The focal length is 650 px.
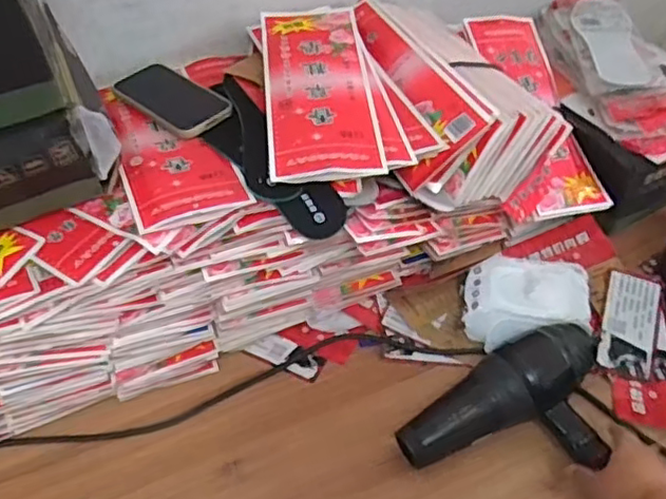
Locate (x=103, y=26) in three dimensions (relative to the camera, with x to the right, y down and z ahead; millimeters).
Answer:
(-274, -266, 772)

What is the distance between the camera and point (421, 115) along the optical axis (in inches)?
29.70

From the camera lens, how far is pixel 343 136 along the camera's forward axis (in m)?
0.690

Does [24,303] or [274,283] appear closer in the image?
[24,303]

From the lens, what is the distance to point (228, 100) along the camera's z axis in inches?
29.95

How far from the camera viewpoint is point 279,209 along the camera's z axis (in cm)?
67.4

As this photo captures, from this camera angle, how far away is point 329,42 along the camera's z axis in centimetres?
80.0

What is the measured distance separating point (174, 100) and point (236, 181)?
18.0 centimetres

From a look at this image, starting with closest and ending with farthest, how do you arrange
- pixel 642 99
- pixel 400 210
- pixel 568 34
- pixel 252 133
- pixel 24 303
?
pixel 24 303
pixel 252 133
pixel 400 210
pixel 642 99
pixel 568 34

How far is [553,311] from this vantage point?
776 mm

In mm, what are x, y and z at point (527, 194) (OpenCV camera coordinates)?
(237, -67, 807)

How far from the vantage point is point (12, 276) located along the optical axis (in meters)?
0.631

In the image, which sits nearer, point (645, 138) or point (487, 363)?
point (487, 363)

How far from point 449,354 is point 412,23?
44.5cm

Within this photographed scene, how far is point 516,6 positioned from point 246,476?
2.659 feet

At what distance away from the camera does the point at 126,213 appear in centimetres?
66.5

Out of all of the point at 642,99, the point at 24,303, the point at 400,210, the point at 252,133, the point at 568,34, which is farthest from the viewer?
the point at 568,34

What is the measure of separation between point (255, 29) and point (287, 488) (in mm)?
561

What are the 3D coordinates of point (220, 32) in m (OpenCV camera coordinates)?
(-0.146, -0.282, 0.840)

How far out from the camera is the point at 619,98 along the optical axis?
883mm

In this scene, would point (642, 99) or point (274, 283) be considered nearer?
point (274, 283)

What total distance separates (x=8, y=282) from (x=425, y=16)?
641 millimetres

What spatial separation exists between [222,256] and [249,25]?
339mm
